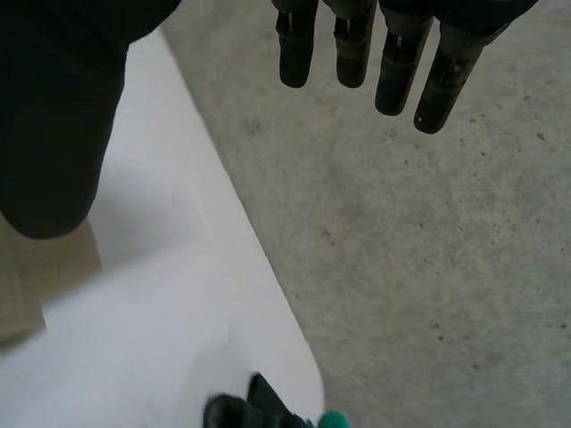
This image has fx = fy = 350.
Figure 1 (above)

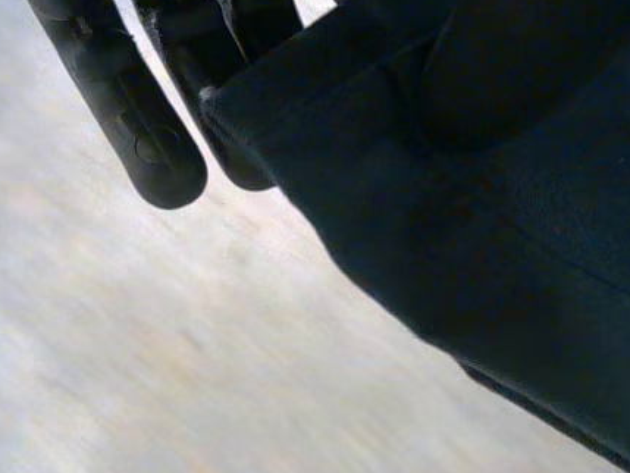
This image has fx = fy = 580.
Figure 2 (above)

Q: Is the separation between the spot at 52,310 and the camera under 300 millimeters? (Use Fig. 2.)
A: no
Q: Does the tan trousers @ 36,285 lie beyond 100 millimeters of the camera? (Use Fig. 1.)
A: yes
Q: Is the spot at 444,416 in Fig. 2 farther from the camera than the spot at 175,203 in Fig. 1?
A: yes
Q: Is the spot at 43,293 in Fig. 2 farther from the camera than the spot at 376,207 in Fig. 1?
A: yes
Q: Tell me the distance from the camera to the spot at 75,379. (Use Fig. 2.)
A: 652 millimeters
